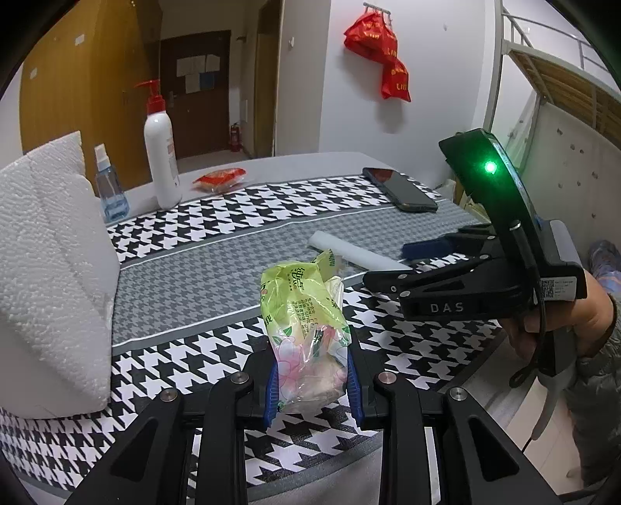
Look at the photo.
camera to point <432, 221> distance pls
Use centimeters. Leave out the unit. 32.0
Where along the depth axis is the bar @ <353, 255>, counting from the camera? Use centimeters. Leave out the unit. 23.1
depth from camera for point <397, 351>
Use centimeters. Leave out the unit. 16.4
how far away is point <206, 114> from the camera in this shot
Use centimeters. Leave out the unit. 276.9
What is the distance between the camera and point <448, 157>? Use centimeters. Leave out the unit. 10.1
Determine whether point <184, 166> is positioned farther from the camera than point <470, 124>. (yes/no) yes
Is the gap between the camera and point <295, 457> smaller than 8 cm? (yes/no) no
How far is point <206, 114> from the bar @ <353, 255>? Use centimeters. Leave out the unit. 380.7
